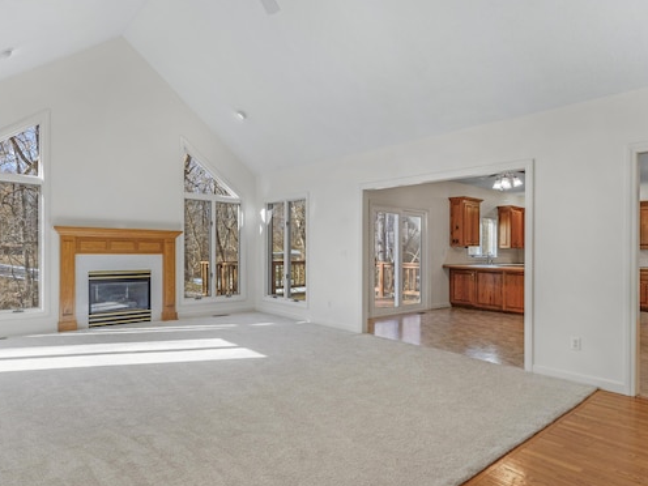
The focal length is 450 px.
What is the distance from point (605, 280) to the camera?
13.6 ft

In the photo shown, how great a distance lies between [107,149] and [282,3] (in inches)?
142

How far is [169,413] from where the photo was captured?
3.22 m

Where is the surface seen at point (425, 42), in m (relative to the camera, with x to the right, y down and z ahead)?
(0.95, -1.90, 4.30)

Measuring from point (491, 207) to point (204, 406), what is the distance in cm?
842

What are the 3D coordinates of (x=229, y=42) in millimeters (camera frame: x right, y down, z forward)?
(-1178, -2486, 5467)

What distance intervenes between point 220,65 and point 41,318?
13.9ft

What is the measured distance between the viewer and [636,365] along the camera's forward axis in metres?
3.98

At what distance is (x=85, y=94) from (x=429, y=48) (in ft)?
16.0

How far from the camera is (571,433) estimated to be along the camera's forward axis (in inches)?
123

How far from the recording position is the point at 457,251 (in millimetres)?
9510

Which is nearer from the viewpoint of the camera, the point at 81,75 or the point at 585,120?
the point at 585,120

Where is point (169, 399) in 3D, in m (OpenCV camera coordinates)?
(-1.23, 1.24, 3.51)

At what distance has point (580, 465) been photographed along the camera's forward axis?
105 inches

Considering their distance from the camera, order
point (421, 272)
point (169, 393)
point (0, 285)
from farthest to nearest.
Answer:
1. point (421, 272)
2. point (0, 285)
3. point (169, 393)

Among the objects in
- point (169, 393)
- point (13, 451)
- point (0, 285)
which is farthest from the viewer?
point (0, 285)

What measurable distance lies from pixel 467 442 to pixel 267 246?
5.74m

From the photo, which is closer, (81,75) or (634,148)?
(634,148)

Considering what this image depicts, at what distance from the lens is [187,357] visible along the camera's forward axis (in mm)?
4794

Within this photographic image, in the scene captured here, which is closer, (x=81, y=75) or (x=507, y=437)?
(x=507, y=437)

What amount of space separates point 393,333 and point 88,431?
4.35 meters

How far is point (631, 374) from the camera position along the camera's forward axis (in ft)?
13.0

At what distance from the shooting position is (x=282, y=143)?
7.00 m
